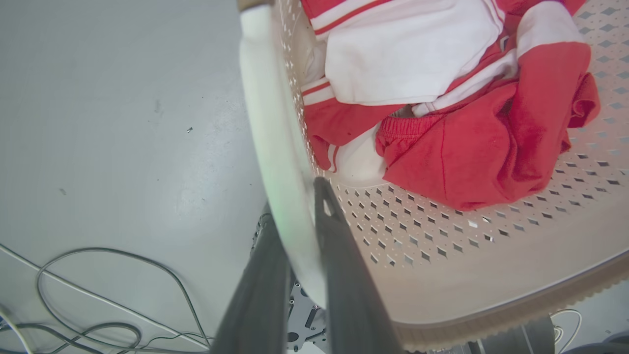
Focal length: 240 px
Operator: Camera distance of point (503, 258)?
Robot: approx. 19.6 cm
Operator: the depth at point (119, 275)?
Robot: approx. 48.1 cm
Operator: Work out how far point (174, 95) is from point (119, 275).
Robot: approx. 39.6 cm
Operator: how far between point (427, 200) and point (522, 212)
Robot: approx. 8.7 cm
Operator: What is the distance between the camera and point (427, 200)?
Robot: approx. 25.9 cm
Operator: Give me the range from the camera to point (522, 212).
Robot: approx. 23.0 cm
